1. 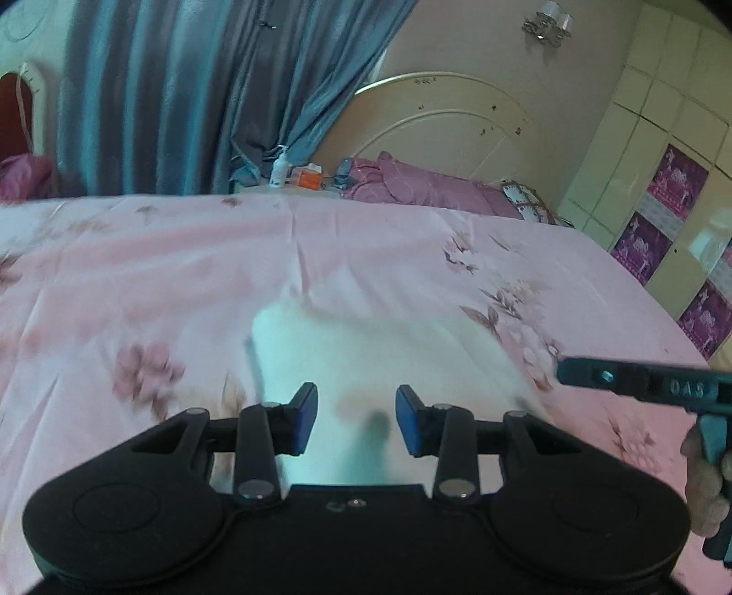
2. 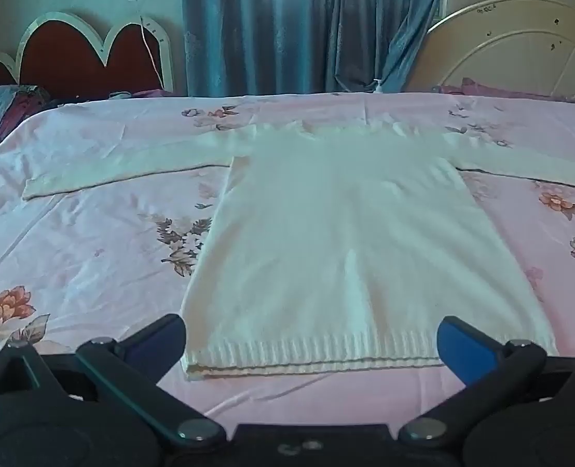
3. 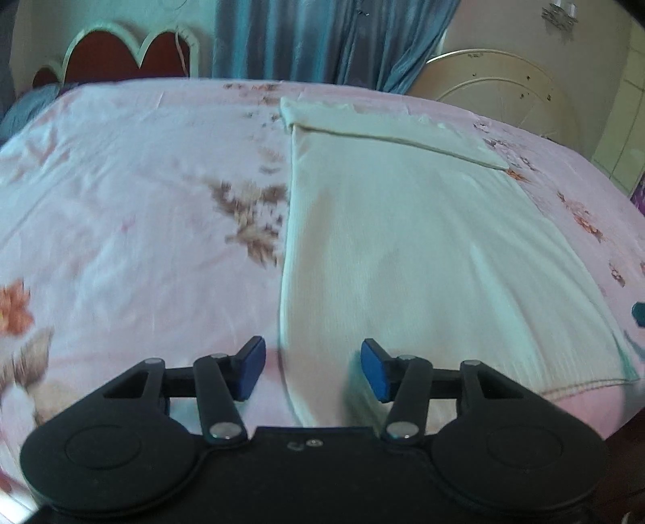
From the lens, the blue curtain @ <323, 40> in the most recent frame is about 132 cm away.
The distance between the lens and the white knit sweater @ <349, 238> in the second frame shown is 47 cm.
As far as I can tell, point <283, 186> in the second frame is 57 cm from the camera.
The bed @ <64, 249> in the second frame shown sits 46 cm from the camera.
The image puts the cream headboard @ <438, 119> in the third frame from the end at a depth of 152 cm.
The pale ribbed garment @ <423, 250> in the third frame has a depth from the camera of 24 cm.
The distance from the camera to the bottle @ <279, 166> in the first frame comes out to 129 cm.
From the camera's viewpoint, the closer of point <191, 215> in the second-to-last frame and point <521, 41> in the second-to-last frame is point <191, 215> in the second-to-last frame.
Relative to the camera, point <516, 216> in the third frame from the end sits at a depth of 182 cm.
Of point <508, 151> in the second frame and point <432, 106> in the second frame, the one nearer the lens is point <508, 151> in the second frame.
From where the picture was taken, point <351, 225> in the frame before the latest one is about 49 cm away.
